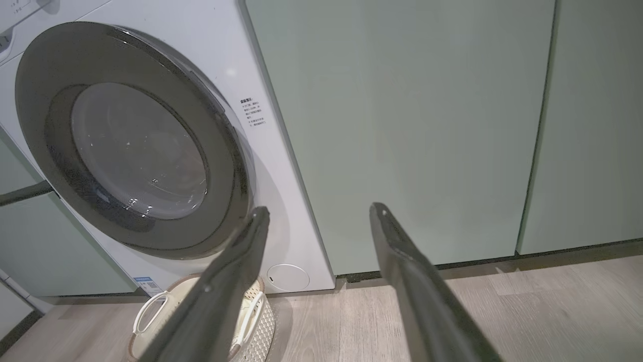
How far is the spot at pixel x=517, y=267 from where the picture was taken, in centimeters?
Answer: Estimated at 59.8 cm.
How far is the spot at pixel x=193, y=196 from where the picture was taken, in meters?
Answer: Depth: 0.539 m.
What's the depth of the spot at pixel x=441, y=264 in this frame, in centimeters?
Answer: Roughly 57.9 cm from the viewpoint.
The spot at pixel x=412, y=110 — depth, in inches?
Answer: Close to 15.4 in.
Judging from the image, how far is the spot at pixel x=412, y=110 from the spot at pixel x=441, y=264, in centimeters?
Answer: About 39.0 cm.
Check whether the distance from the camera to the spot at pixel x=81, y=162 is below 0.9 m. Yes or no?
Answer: Yes
